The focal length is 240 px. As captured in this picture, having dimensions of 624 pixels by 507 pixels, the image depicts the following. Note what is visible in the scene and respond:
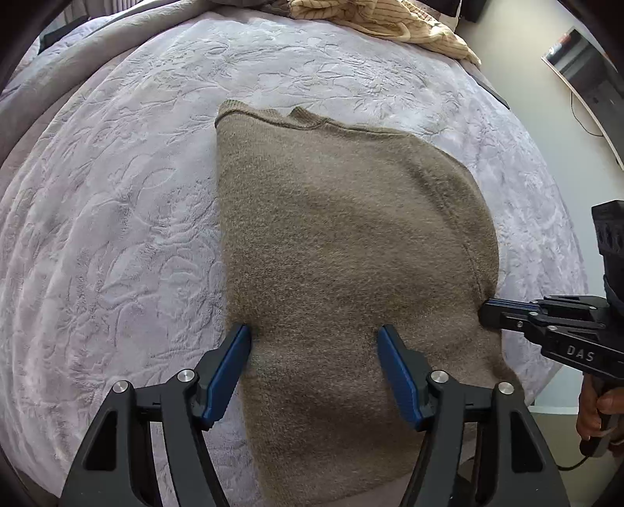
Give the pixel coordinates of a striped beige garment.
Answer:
(390,23)

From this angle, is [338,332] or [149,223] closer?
[338,332]

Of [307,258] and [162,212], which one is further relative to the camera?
[162,212]

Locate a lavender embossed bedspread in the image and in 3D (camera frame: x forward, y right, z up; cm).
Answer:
(117, 234), at (13.7, -14.9, 2.4)

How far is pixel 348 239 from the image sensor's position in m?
0.14

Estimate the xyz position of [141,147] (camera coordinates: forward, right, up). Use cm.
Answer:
(16.1, -15.9, 11.0)

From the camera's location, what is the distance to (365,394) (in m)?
0.11

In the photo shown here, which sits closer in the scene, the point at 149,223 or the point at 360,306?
the point at 360,306

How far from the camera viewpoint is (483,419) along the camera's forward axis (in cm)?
5.7

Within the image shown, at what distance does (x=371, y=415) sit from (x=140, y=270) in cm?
17.2

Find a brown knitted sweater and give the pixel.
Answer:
(343, 241)

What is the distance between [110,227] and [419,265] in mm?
226

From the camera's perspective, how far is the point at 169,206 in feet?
0.51

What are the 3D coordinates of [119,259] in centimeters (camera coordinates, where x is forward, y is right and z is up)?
(13.3, -14.1, 0.5)

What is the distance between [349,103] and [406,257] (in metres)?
0.21

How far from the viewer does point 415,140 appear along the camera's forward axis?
18.8 cm

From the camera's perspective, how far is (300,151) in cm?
16.0

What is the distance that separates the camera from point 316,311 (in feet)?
0.40

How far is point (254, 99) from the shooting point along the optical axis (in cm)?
20.5

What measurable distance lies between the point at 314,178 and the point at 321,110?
0.13 m
